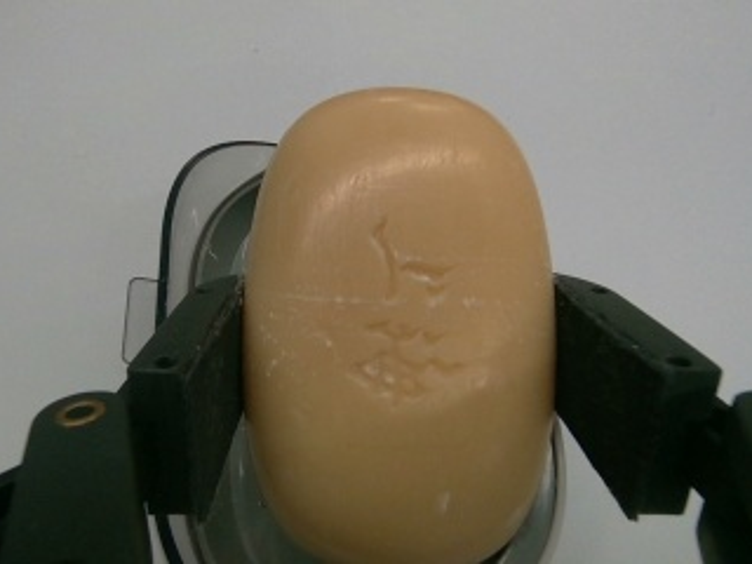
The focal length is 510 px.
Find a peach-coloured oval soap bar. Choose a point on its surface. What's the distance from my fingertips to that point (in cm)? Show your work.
Where the fingertips would meet: pixel (384, 316), depth ~ 11.4 cm
Peach-coloured oval soap bar: pixel (400, 313), depth ~ 8.5 cm
Forward = object depth - fingertip depth = 8.5 - 11.4 = -2.9 cm
Right of the fingertips ~ 0.0 cm
Down from the fingertips ~ -0.2 cm
Distance = sqrt(forward**2 + right**2 + down**2) = sqrt((-2.9)**2 + 0.0**2 + (-0.2)**2) = 2.9 cm
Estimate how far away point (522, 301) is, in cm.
8.8
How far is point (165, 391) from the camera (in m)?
0.07
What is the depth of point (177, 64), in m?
0.24
